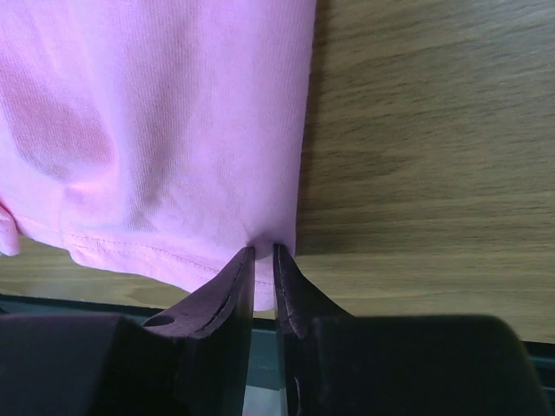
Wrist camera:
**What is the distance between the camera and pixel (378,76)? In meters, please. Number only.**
0.085

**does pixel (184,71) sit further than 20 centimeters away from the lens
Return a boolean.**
false

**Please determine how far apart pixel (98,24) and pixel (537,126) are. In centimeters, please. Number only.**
11.4

